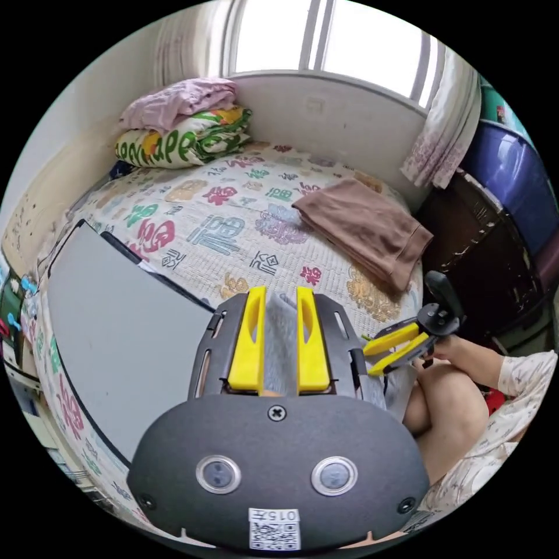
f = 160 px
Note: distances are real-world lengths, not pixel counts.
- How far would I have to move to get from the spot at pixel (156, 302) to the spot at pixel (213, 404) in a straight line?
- 14.2 inches
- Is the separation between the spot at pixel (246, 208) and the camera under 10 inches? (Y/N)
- N
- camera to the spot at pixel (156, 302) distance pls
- 11.9 inches
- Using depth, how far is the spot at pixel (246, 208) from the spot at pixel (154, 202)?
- 17.7 inches
